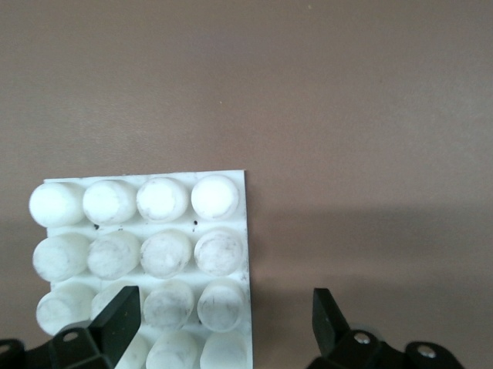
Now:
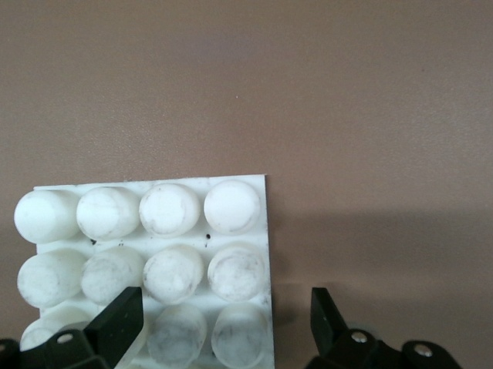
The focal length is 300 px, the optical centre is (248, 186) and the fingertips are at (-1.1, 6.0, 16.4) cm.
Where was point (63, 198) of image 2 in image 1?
[70, 189]
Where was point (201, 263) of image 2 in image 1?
[189, 244]
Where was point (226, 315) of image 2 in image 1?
[210, 288]
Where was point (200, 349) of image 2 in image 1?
[188, 316]
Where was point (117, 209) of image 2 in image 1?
[118, 198]
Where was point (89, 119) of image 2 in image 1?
[91, 120]
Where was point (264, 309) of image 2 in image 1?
[242, 284]
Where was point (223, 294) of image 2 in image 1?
[207, 270]
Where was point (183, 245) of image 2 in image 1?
[173, 229]
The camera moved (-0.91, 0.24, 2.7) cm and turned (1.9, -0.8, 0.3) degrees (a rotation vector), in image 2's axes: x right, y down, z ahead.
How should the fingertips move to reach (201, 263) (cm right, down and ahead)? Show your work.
Match in image 1: (189, 244)
Lens distortion: small
With the camera's turn undone = (189, 244) rotated by (-1.9, 0.8, -0.3) degrees = (193, 255)
Shift in x = 193 - 201 = -8 px, too small to triangulate
Depth: about 15.6 cm
Right of the camera = (x - centre x) * depth / focal length = (201 - 248) * 15.6 / 300 = -2.4 cm
Down from the camera = (y - centre y) * depth / focal length = (263 - 186) * 15.6 / 300 = 4.0 cm
Offset = (right, down, depth) - fingertips = (-2.4, 4.0, 15.6) - (-1.1, 6.0, 16.4) = (-1.3, -2.0, -0.8) cm
If I closed now, would that point be between the fingertips? no
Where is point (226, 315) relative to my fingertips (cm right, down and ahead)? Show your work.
Match in image 1: (210, 288)
Lens distortion: small
With the camera's turn undone = (210, 288) rotated by (-1.9, 0.8, -0.3) degrees = (214, 299)
Shift in y = 299 - 315 = -16 px
Pixels from centre = 299 - 186 = 113 px
Depth = (focal length * move down - pixels from centre * move ahead) / shift = (300 * 0.24 - 113 * 2.7) / (-16) = (72 - 305.1) / (-16) = -233.1 / (-16) = 14.6 cm
Right of the camera = (x - centre x) * depth / focal length = (226 - 248) * 14.6 / 300 = -1.1 cm
Down from the camera = (y - centre y) * depth / focal length = (315 - 186) * 14.6 / 300 = 6.3 cm
Offset = (right, down, depth) - fingertips = (-1.1, 6.3, 14.6) - (-1.1, 6.0, 16.4) = (0.0, 0.3, -1.8) cm
If I closed now, would that point be between the fingertips? yes
